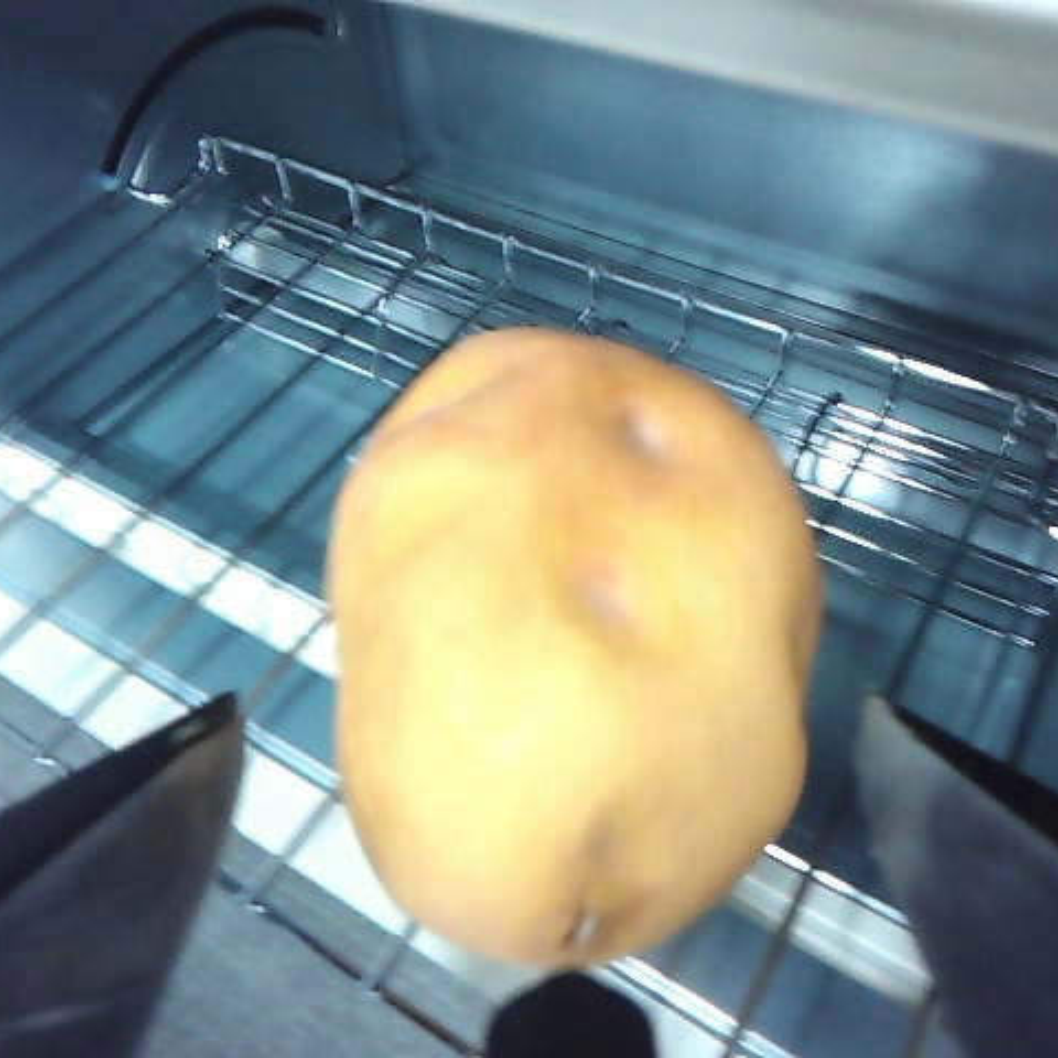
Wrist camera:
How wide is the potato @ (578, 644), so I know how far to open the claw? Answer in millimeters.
60 millimeters.
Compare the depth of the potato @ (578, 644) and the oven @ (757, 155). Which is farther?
The oven.
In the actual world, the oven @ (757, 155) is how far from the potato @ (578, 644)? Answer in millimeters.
239 millimeters.
